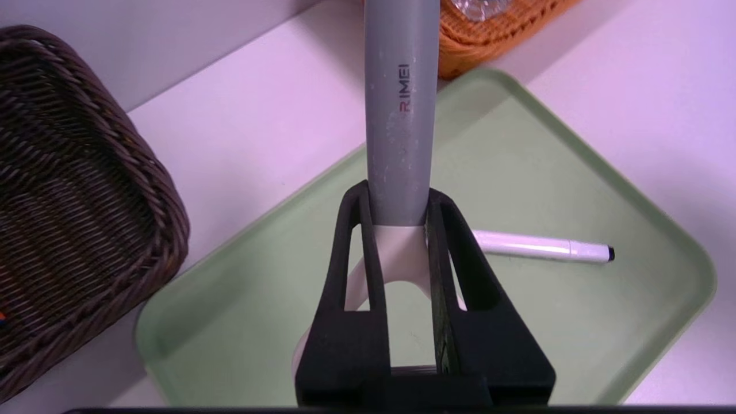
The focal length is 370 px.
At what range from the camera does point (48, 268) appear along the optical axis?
0.28m

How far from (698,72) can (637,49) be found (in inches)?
2.38

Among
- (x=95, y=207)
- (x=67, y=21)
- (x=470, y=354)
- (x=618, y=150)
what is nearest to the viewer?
(x=470, y=354)

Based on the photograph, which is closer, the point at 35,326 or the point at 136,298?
the point at 136,298

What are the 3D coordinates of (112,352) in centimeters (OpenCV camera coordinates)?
(-18.8, 10.5, 27.0)

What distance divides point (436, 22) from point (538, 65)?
313 mm

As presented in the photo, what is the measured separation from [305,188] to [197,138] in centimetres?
11.6

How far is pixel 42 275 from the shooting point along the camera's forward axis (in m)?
0.28

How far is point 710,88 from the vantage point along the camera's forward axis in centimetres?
35.9

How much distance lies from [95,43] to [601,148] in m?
0.43

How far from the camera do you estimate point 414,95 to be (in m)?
0.11

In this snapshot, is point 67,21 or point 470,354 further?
point 67,21

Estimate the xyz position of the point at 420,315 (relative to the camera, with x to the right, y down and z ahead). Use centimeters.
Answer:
(4.0, 8.1, 28.1)

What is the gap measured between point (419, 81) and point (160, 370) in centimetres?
27.5

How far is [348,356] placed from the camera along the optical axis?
0.07 m

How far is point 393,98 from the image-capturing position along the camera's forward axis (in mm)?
107

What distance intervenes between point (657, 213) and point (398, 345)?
9.57 inches

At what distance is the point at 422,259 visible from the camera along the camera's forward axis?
0.12m

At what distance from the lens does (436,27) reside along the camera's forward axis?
0.11 meters

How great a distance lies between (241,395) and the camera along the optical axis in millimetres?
261

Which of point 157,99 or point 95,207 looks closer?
point 95,207

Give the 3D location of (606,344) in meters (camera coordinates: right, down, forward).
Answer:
(0.180, 0.101, 0.276)

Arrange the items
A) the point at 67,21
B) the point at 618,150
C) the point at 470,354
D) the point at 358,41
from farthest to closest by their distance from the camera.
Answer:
the point at 358,41
the point at 618,150
the point at 67,21
the point at 470,354
